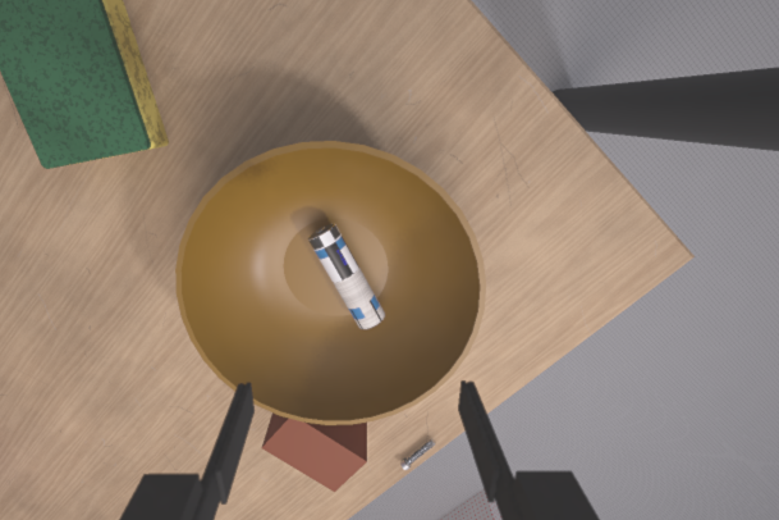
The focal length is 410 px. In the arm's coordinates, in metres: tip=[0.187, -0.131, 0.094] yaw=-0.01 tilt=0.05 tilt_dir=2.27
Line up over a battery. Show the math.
Battery: at (347, 276)
Going straight down, the gripper lands at: (360, 271)
Error right in the picture ≈ -0.007 m
Error up in the picture ≈ 0.000 m
Picture right, in the arm's axes = (cos(yaw), sin(yaw)) = (cos(-0.01), sin(-0.01)) = (1.000, -0.010)
Picture up, in the arm's axes = (-sin(yaw), cos(yaw)) = (0.010, 1.000)
Move = error right × picture right + error up × picture up = -0.007 × (1.000, -0.010) + 0.000 × (0.010, 1.000) = (-0.007, 0.000) m
New position = tip + move = (0.187, -0.131) + (-0.007, 0.000) = (0.180, -0.131) m
Length of the move = √((-0.007)² + 0.000²) = 0.007 m
Already lined up (within 0.02 m)? 0.007 < 0.02, so yes
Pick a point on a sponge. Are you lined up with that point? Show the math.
Sponge: at (67, 56)
Going straight down, the gripper lands at: (360, 271)
Error right in the picture ≈ -0.140 m
Error up in the picture ≈ 0.115 m
Picture right, in the arm's axes = (cos(yaw), sin(yaw)) = (cos(-0.01), sin(-0.01)) = (1.000, -0.010)
Picture up, in the arm's axes = (-sin(yaw), cos(yaw)) = (0.010, 1.000)
Move = error right × picture right + error up × picture up = -0.140 × (1.000, -0.010) + 0.115 × (0.010, 1.000) = (-0.139, 0.116) m
New position = tip + move = (0.187, -0.131) + (-0.139, 0.116) = (0.048, -0.015) m
Length of the move = √((-0.139)² + 0.116²) = 0.181 m
Lined up (within 0.02 m)? 0.181 ≥ 0.02, so no
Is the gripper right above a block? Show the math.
Block: at (319, 448)
Going straight down, the gripper lands at: (360, 271)
Error right in the picture ≈ -0.026 m
Error up in the picture ≈ -0.112 m
Picture right, in the arm's axes = (cos(yaw), sin(yaw)) = (cos(-0.01), sin(-0.01)) = (1.000, -0.010)
Picture up, in the arm's axes = (-sin(yaw), cos(yaw)) = (0.010, 1.000)
Move = error right × picture right + error up × picture up = -0.026 × (1.000, -0.010) + (-0.112) × (0.010, 1.000) = (-0.027, -0.112) m
New position = tip + move = (0.187, -0.131) + (-0.027, -0.112) = (0.160, -0.243) m
Length of the move = √((-0.027)² + (-0.112)²) = 0.115 m
Lined up (within 0.02 m)? 0.115 ≥ 0.02, so no
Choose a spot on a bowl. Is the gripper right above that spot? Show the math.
Bowl: at (292, 304)
Going straight down, the gripper lands at: (360, 271)
Error right in the picture ≈ -0.044 m
Error up in the picture ≈ -0.027 m
Picture right, in the arm's axes = (cos(yaw), sin(yaw)) = (cos(-0.01), sin(-0.01)) = (1.000, -0.010)
Picture up, in the arm's axes = (-sin(yaw), cos(yaw)) = (0.010, 1.000)
Move = error right × picture right + error up × picture up = -0.044 × (1.000, -0.010) + (-0.027) × (0.010, 1.000) = (-0.044, -0.027) m
New position = tip + move = (0.187, -0.131) + (-0.044, -0.027) = (0.143, -0.158) m
Length of the move = √((-0.044)² + (-0.027)²) = 0.052 m
Lined up (within 0.02 m)? 0.052 ≥ 0.02, so no
